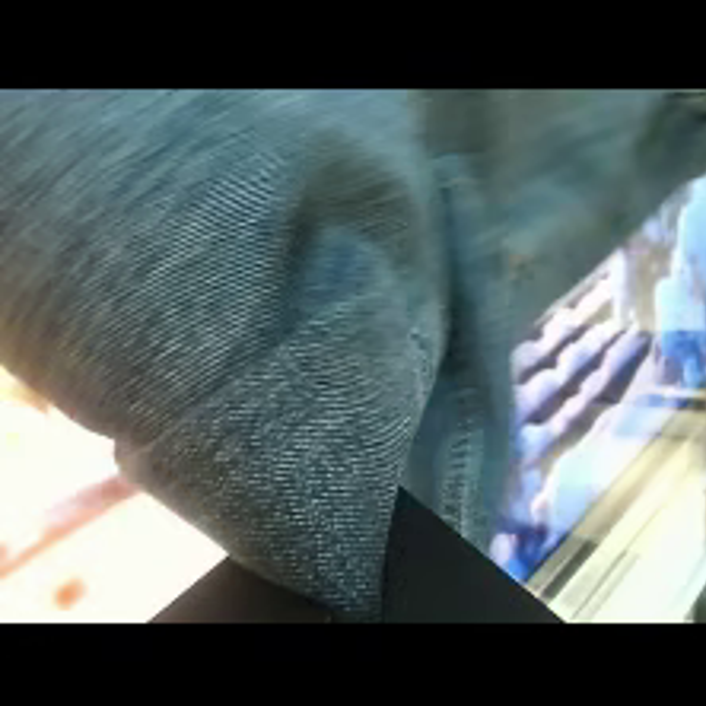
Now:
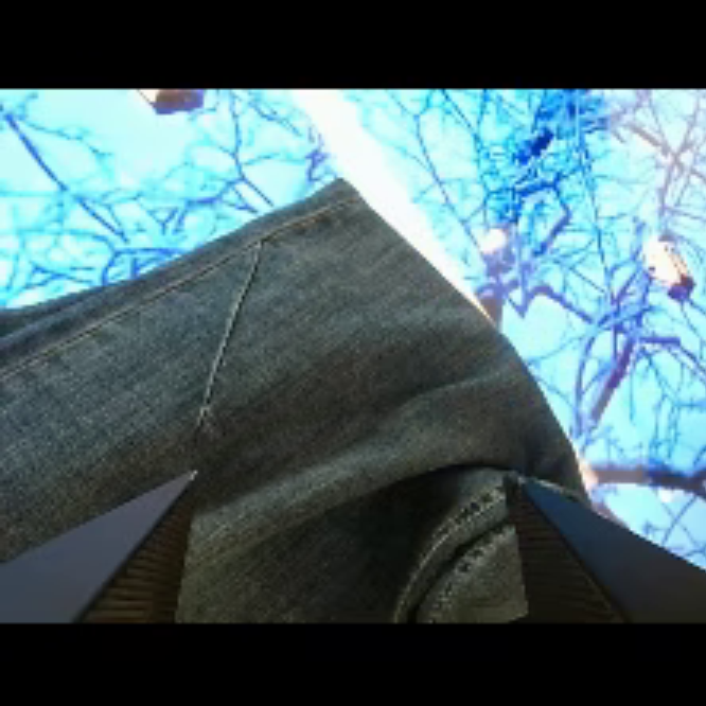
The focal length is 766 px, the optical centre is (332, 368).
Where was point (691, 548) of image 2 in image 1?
[656, 401]
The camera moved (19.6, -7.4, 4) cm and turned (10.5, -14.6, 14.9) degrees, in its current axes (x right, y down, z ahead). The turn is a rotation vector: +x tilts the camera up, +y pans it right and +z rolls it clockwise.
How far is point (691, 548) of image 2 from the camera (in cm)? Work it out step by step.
Match in image 1: (656, 401)
Lens distortion: small
Corrected for the turn = (656, 401) rotated by (-10.5, 14.6, -14.9) degrees = (944, 431)
Shift in x = 944 - 691 = 253 px
Pixels from centre = 944 - 332 = 612 px
Depth = (focal length × move right - pixels from centre × move ahead) / shift = (766 × 19.6 - 612 × 4) / 253 = (15013.6 - 2448) / 253 = 12565.6 / 253 = 49.7 cm
